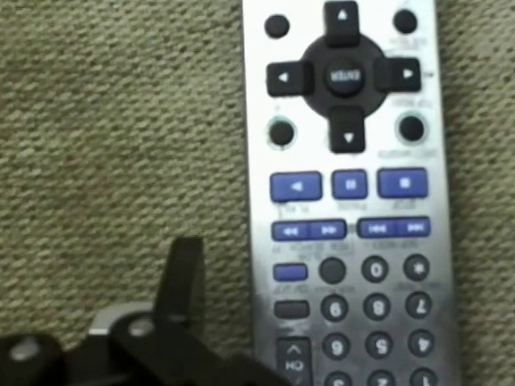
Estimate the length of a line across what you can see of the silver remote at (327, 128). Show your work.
Physical span ≈ 4.9 cm
Edges: (247, 131), (441, 124)
Apparent span = √((441 − 247)² + (131 − 124)²) = 194 px
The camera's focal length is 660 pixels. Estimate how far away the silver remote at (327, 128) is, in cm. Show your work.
Distance = focal length × physical span ÷ apparent span = 660 × 4.9 ÷ 194 = 16.7 cm
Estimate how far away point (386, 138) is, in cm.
16.2
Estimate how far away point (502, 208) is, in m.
0.178
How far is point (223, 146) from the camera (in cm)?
17.9
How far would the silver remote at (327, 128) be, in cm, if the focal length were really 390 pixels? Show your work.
Distance = focal length × physical span ÷ apparent span = 390 × 4.9 ÷ 194 = 9.9 cm
